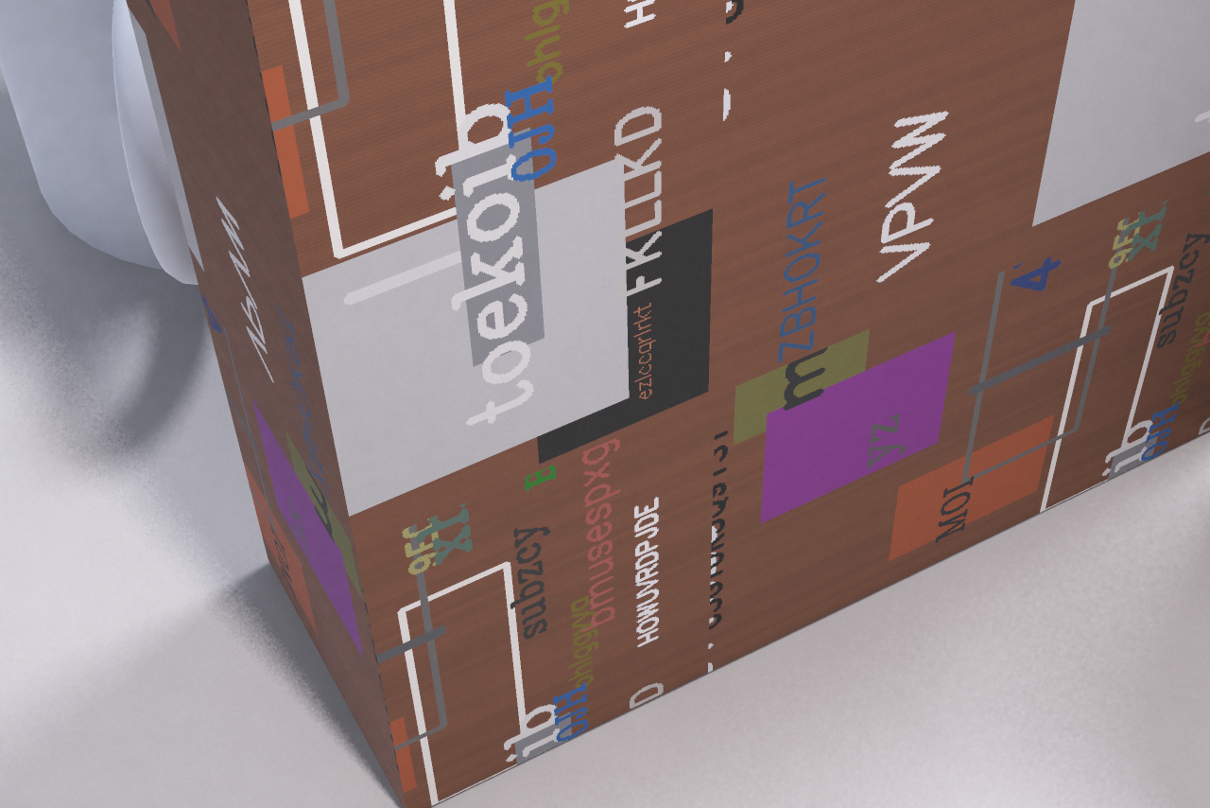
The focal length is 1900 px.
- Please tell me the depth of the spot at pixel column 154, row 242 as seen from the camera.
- 30.1 centimeters
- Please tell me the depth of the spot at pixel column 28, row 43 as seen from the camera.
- 32.6 centimeters
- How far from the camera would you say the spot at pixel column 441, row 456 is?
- 22.5 centimeters
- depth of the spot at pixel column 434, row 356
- 21.3 centimeters
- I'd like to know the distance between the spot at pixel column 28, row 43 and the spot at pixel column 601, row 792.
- 16.1 centimeters
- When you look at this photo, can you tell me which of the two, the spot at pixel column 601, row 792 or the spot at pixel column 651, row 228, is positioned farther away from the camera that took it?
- The spot at pixel column 601, row 792
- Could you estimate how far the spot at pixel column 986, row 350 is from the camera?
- 27.0 centimeters
